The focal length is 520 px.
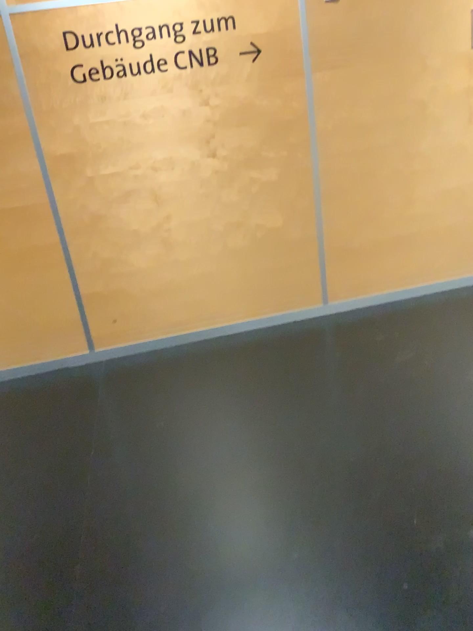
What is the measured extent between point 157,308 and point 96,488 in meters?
1.48

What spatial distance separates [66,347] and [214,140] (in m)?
1.63

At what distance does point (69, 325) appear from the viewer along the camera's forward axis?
11.2ft

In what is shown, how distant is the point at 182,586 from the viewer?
5.55 ft

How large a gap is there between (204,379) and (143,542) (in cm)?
119

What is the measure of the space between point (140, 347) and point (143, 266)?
1.79ft

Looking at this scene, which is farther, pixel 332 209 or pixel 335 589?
pixel 332 209

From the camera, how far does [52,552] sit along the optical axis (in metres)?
1.91

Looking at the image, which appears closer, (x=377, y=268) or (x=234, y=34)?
(x=234, y=34)

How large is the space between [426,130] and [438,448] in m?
2.18

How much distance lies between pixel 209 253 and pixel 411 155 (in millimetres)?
1479

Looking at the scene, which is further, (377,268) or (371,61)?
(377,268)

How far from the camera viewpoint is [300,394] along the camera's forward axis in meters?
2.69

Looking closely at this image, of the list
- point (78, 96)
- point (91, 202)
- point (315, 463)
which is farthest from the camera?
point (91, 202)

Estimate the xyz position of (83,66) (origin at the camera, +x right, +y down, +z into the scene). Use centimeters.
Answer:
(-85, -135, 292)

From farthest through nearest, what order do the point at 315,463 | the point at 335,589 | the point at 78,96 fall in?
the point at 78,96
the point at 315,463
the point at 335,589

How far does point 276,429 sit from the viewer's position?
95.8 inches

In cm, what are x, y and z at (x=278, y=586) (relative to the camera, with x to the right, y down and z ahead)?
(13, 87, 164)

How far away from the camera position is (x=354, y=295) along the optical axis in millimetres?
3705

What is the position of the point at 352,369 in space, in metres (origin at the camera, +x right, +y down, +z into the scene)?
(0.64, 0.33, 2.85)

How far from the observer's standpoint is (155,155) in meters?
3.16

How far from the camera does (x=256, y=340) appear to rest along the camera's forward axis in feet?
11.2

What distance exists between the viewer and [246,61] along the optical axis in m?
3.07
